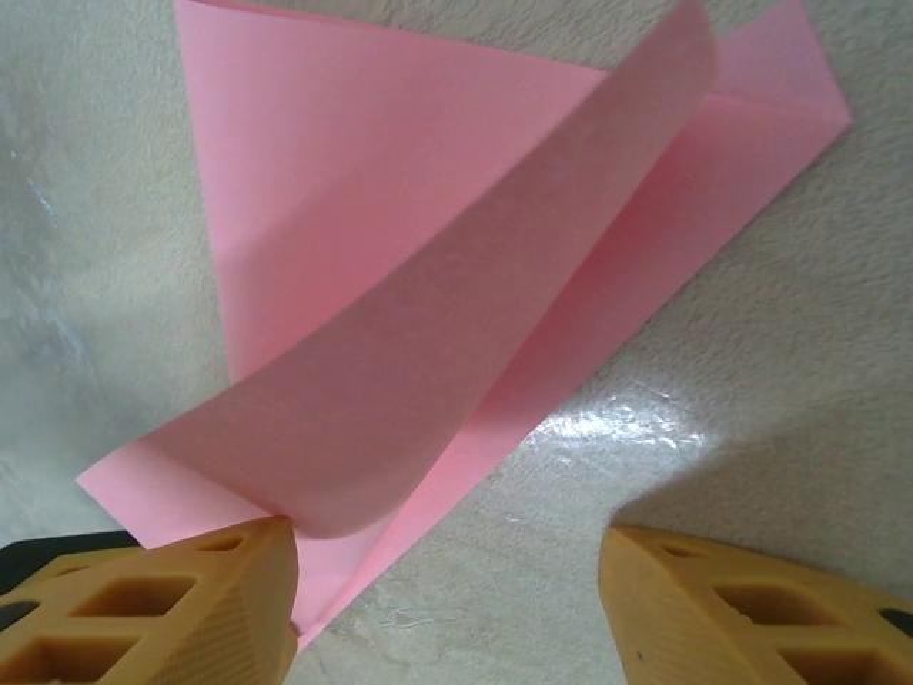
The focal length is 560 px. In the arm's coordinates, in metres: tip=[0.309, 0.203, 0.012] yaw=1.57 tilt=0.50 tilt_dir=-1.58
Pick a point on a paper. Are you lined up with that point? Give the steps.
Paper: at (445, 217)
Where the gripper would land: (483, 505)
Gap right in the picture ≈ -0.005 m
Gap up in the picture ≈ 0.053 m
Picture right, in the arm's axes = (cos(yaw), sin(yaw)) = (cos(1.57), sin(1.57)) = (0.001, 1.000)
Picture up, in the arm's axes = (-sin(yaw), cos(yaw)) = (-1.000, 0.001)
Move = gap right * picture right + gap up * picture up = -0.005 * (0.001, 1.000) + 0.053 * (-1.000, 0.001) = (-0.053, -0.005) m
New position = tip + move = (0.309, 0.203) + (-0.053, -0.005) = (0.256, 0.198) m
Distance to move = sqrt((-0.053)^2 + (-0.005)^2) = 0.053 m
Lined up (within 0.02 m)? 0.053 >= 0.02, so no
